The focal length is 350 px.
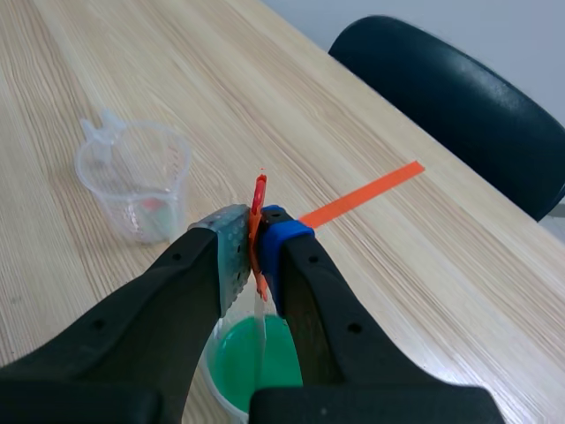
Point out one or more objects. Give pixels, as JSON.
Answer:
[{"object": "red tag", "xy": [258, 197]}]

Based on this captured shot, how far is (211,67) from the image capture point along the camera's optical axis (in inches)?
21.02

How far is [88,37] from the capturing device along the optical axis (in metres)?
0.540

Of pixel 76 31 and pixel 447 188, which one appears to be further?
pixel 76 31

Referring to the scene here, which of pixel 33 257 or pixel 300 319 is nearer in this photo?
pixel 300 319

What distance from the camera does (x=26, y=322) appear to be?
28.0 cm

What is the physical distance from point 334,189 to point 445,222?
0.449 ft

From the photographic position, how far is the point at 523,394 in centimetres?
29.9

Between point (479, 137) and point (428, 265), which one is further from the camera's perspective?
point (479, 137)

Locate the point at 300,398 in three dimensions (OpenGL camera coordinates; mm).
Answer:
(2, -24, -44)

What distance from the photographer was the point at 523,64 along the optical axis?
30.07 inches

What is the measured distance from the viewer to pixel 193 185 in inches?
15.38

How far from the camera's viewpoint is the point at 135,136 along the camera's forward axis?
324 mm

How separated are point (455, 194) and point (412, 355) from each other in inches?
8.83

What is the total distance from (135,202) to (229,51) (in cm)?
39.5

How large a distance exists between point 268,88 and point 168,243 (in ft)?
0.963

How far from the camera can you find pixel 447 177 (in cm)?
45.6

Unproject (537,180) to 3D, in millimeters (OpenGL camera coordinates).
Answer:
(323, 39, -442)
